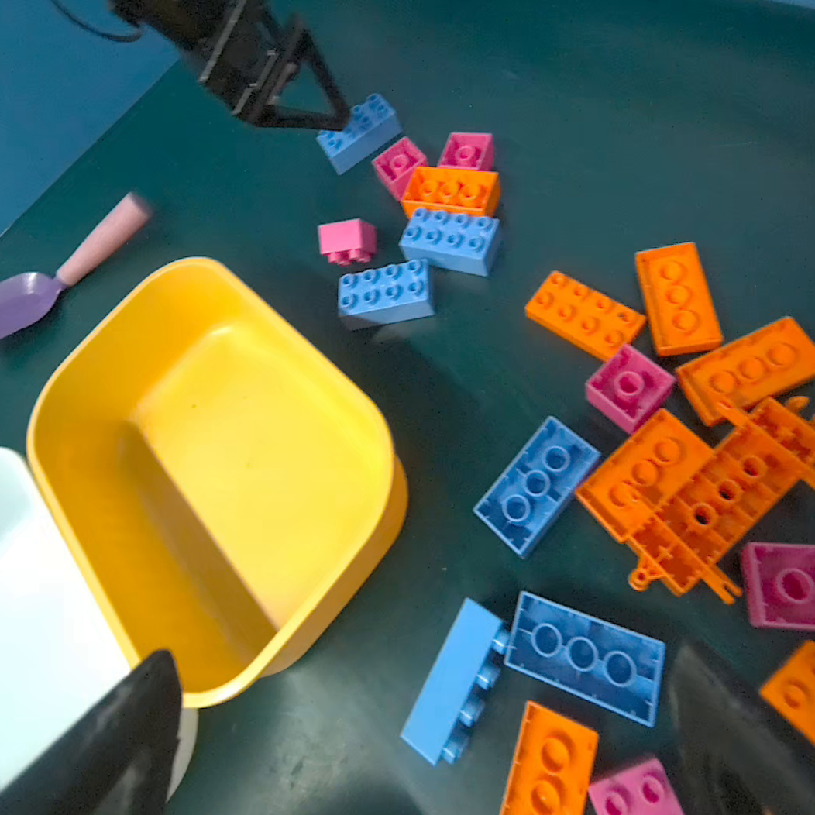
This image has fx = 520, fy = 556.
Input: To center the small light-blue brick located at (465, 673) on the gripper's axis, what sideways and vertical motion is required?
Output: It's 3 centimetres right and 13 centimetres down in the gripper's frame.
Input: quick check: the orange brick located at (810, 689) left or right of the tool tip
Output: Right, that's it.
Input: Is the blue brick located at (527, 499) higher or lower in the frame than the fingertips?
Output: In the frame, the blue brick located at (527, 499) appears higher than the fingertips.
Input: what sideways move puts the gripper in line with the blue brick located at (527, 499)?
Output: It comes to 6 centimetres right.
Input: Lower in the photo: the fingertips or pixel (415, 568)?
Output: In the photo, the fingertips appear lower than pixel (415, 568).
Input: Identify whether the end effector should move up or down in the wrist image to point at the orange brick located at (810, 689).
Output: Move the hand down.
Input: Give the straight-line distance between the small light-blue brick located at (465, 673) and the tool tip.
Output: 16 centimetres.
